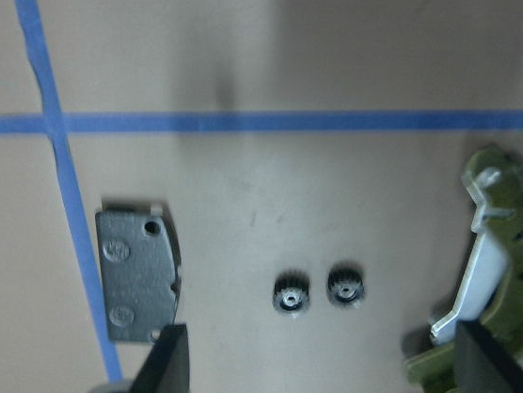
Judging by the image, how wide do you think the small black toothed bearing gear at pixel [345, 285] is?
1. 46 millimetres
2. 31 millimetres
3. 20 millimetres
Answer: 3
I want to know how far the small black toothed bearing gear at pixel [345, 285] is from the camera.
1. 381 millimetres
2. 241 millimetres
Answer: 2
